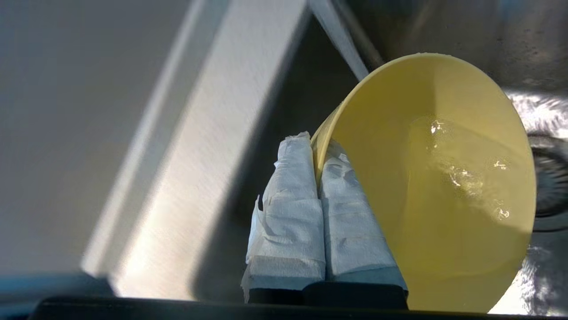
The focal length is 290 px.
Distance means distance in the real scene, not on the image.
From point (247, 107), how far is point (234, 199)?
0.362ft

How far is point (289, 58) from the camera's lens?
33.5 centimetres

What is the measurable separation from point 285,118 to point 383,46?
8.07 inches

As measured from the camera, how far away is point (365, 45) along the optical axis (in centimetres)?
42.3

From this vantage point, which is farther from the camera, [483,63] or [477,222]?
[483,63]

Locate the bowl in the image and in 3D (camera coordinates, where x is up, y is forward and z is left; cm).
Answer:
(443, 186), at (-1.8, 20.1, -11.2)

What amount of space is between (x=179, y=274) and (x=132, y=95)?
241 millimetres

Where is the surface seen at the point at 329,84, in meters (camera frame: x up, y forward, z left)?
(0.107, 0.401, -0.062)

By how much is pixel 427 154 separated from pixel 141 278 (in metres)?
0.375

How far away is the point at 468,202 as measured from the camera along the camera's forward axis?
0.643 ft

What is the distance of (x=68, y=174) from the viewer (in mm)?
361

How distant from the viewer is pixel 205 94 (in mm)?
383

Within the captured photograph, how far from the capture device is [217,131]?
0.357m

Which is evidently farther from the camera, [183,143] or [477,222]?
[183,143]

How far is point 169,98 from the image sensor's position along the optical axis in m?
0.398

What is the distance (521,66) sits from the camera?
35.6 cm

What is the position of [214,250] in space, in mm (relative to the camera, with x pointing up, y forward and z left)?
(-107, 339, 84)
